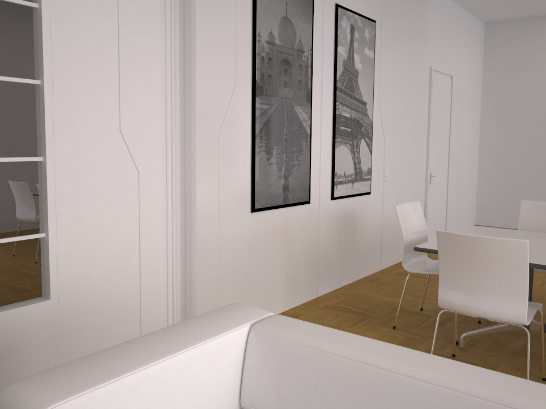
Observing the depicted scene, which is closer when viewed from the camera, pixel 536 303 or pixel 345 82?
pixel 536 303

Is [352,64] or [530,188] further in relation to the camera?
[530,188]

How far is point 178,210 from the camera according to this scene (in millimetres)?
3426

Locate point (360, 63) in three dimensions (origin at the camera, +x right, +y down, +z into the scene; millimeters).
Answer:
(854, -1377, 4858)

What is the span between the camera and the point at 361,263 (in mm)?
5250

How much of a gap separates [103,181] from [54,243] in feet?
1.47

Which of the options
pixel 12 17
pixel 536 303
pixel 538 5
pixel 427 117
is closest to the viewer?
pixel 12 17

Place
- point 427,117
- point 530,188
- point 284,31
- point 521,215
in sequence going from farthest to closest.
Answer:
point 530,188, point 427,117, point 521,215, point 284,31

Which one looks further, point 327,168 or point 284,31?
point 327,168

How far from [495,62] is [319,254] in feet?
19.3

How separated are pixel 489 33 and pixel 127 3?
7373 mm

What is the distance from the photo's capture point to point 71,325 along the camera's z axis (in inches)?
113

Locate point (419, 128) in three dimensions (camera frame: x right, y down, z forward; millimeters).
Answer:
(1825, -950, 6194)

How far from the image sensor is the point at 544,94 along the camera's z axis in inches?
317

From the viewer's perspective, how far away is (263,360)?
1.47 meters

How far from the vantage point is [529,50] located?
26.7ft

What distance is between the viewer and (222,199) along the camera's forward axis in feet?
11.6

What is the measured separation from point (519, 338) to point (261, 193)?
2173mm

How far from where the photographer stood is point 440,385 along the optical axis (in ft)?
3.84

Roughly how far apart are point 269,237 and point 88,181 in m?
1.56

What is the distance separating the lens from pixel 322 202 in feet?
14.9

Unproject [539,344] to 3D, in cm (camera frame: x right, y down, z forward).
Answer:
(189, 99, 356)

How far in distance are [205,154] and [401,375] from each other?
2.38m
